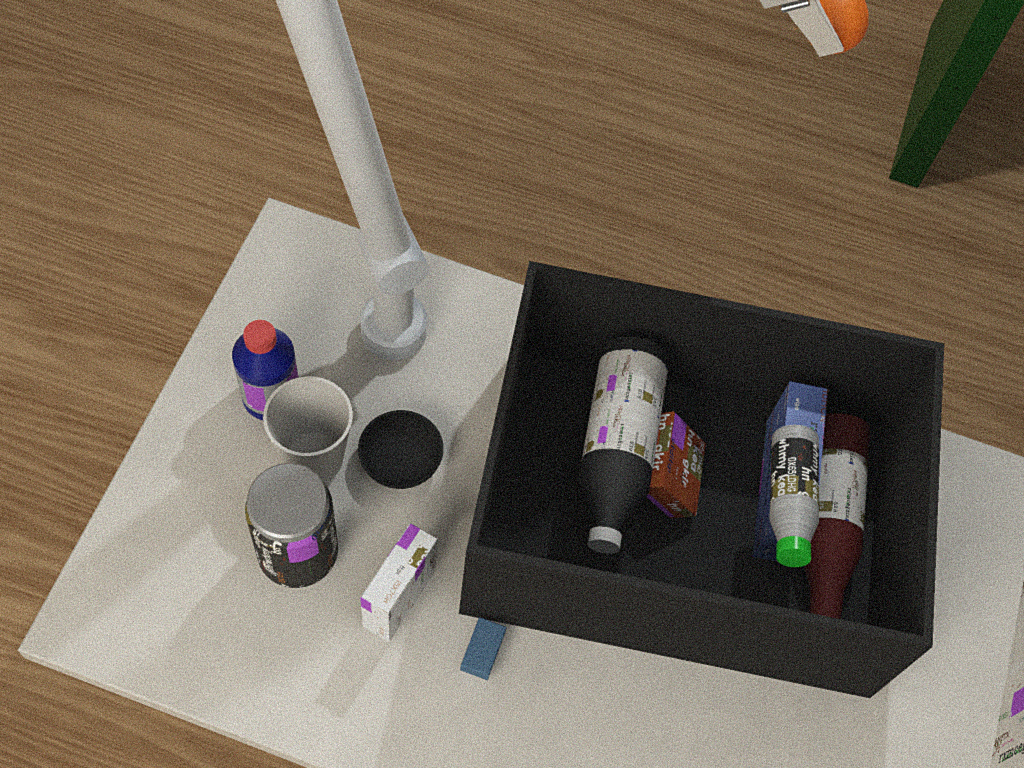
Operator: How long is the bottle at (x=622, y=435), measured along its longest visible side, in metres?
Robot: 0.22 m.
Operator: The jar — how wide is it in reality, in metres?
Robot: 0.08 m.
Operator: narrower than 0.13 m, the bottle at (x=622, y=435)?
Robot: Yes.
